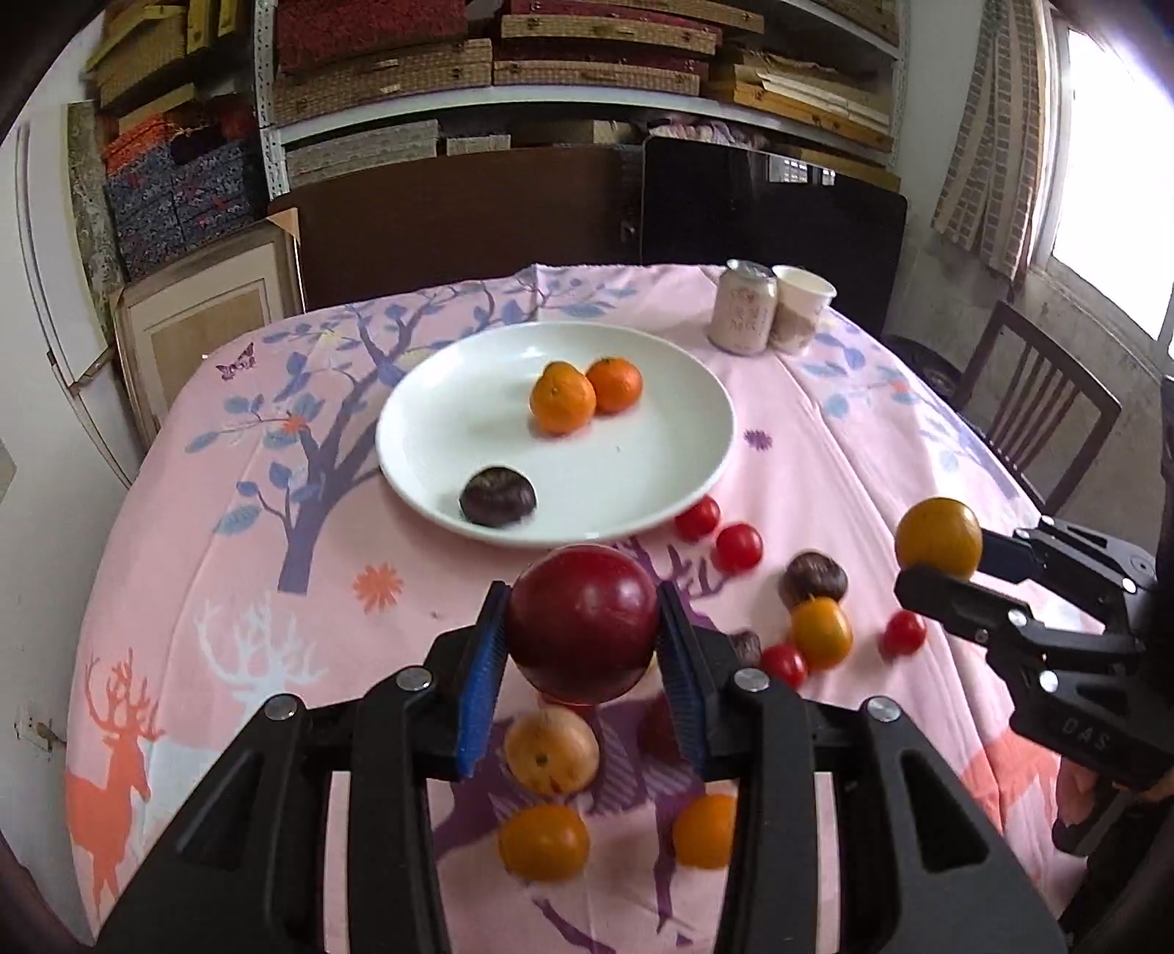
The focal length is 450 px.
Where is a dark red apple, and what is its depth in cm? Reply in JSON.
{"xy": [584, 621], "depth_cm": 9.4}
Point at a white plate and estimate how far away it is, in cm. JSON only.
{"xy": [441, 412], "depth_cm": 34.1}
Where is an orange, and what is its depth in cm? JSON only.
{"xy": [940, 536], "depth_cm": 11.9}
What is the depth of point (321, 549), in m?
0.257
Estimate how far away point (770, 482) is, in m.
0.314
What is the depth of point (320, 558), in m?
0.253
